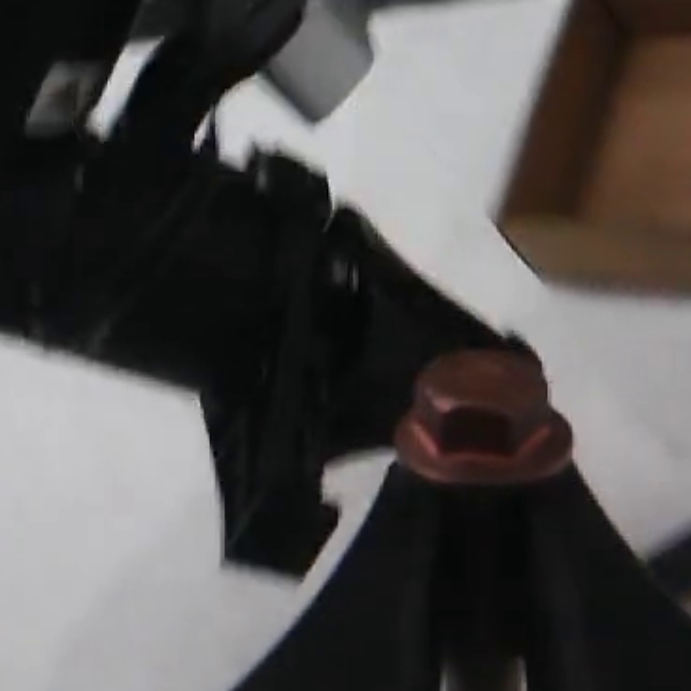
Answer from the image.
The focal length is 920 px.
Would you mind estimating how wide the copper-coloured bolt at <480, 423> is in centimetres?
1.7 cm
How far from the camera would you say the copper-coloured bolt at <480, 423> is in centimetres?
9.8 cm
